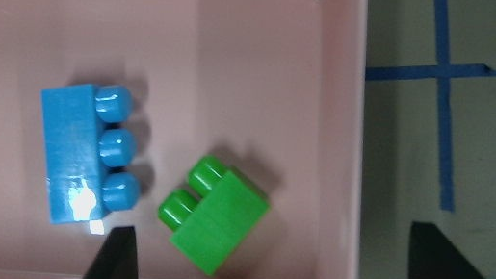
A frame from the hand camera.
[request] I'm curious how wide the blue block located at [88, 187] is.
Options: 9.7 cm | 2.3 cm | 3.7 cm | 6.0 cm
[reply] 6.0 cm
